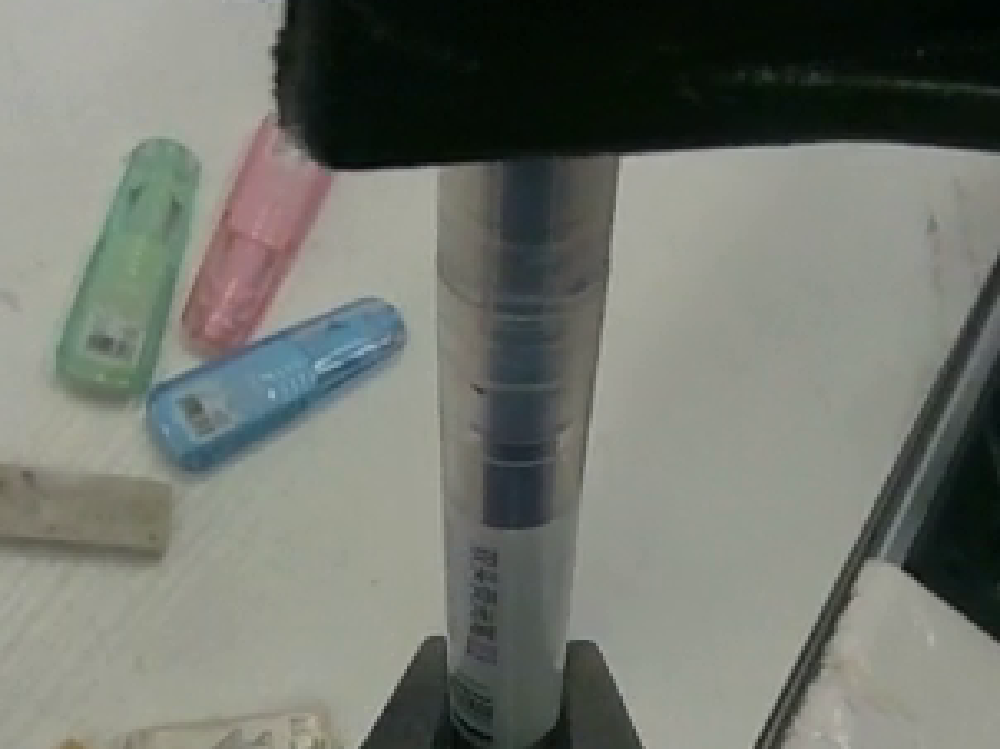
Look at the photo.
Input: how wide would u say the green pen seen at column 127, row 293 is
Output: 24 mm
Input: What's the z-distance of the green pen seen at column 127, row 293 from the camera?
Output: 375 mm
